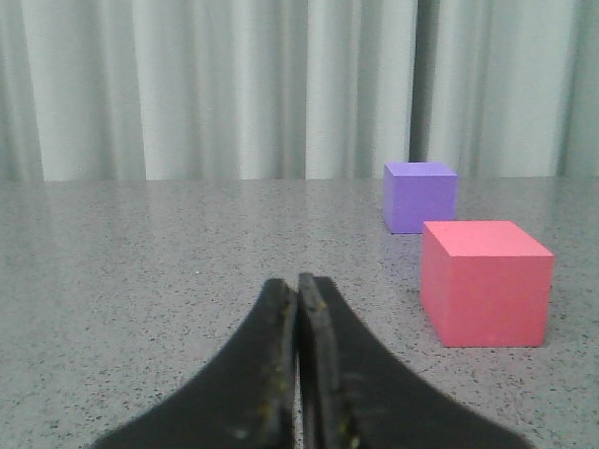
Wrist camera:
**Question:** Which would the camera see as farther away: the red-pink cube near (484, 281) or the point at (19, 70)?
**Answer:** The point at (19, 70) is deeper.

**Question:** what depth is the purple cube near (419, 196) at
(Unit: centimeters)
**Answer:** 48.4 centimeters from the camera.

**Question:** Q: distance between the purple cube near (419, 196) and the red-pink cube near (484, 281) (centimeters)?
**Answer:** It comes to 19.7 centimeters.

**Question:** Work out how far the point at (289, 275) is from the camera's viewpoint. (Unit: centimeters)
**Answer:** About 41.0 centimeters.

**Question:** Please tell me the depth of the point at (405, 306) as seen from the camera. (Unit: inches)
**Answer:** 14.2 inches, roughly.

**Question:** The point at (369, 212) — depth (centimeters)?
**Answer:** Somewhere near 56.2 centimeters.

